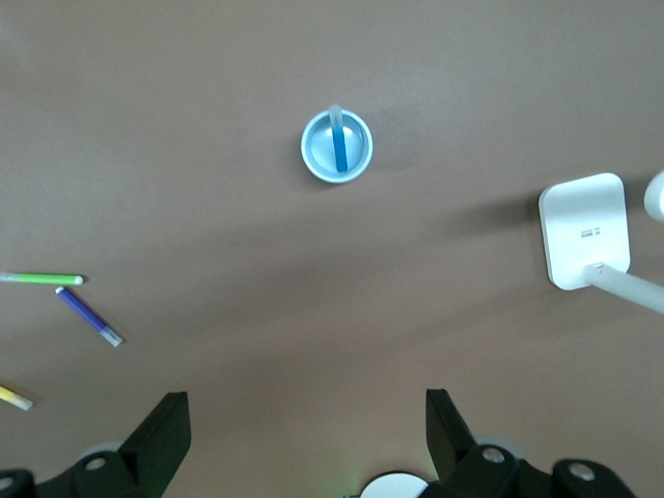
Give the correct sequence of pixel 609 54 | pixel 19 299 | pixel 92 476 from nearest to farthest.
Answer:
pixel 92 476 → pixel 609 54 → pixel 19 299

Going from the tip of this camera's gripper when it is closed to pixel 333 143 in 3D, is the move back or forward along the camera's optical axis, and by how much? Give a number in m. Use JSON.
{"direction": "forward", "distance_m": 0.373}

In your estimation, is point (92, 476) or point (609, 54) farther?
point (609, 54)

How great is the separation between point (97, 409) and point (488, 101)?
0.828 metres

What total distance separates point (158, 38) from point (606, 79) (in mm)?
645

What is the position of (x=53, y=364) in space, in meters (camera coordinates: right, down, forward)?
(-0.488, 0.198, 0.691)

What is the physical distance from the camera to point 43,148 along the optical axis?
0.609 m

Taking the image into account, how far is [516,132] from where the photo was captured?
589 mm

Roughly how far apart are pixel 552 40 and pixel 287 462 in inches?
31.58

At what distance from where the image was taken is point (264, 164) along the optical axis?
0.608 m

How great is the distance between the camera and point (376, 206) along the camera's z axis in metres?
0.619

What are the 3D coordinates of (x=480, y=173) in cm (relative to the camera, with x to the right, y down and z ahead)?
(22.1, -11.6, 60.4)

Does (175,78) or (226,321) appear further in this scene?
(226,321)

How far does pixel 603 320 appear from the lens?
65.1 centimetres

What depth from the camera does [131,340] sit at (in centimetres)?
67.8

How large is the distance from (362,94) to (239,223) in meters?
0.269

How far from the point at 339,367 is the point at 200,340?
0.784ft

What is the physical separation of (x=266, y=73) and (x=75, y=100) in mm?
289

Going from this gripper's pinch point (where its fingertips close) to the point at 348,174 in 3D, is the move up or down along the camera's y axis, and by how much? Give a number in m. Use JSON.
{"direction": "up", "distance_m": 0.159}

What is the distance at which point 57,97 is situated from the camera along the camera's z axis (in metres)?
0.592

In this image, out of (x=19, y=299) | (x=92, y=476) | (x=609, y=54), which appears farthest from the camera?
(x=19, y=299)

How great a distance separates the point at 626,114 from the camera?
0.579m

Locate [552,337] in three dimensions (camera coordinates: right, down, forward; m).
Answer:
(0.361, 0.144, 0.660)

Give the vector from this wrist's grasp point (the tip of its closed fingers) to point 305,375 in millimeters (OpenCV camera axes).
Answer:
(-39, 153, 521)

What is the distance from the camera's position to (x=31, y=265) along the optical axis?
0.651 m

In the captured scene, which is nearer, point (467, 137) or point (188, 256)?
point (467, 137)

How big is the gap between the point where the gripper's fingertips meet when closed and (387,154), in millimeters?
490
